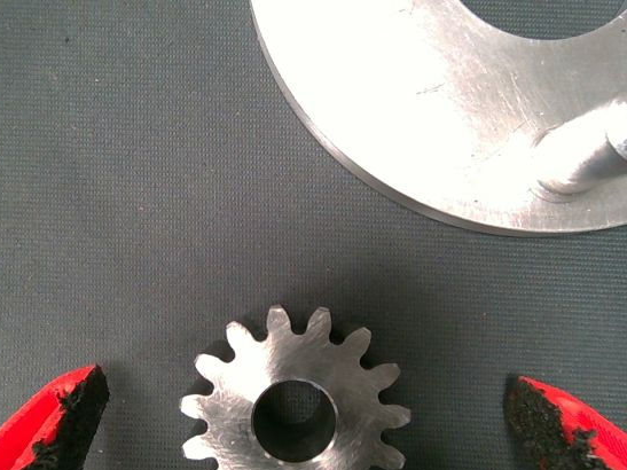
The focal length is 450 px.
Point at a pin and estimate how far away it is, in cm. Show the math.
Location: (580, 159)
Edge pixels: (568, 121), (594, 187)
Apparent span = sqrt((594 - 568)^2 + (187 - 121)^2) = 71 px
True span ≈ 1.4 cm
Depth = focal length * true span / apparent span = 450 * 1.4 / 71 = 8.9 cm
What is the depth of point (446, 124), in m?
0.096
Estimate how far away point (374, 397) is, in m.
0.078
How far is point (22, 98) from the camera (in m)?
0.106
